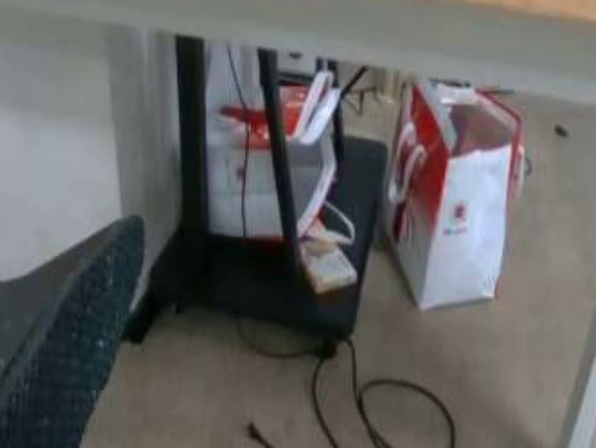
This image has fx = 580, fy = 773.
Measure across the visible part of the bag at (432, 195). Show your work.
Actual size ≈ 27.8 cm
Opposite edges: (387, 188), (507, 208)
Size in pixels = √((507 − 387)² + (208 − 188)²) = 122 px
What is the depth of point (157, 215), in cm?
119.9
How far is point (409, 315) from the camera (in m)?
1.285
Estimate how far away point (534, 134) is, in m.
2.071
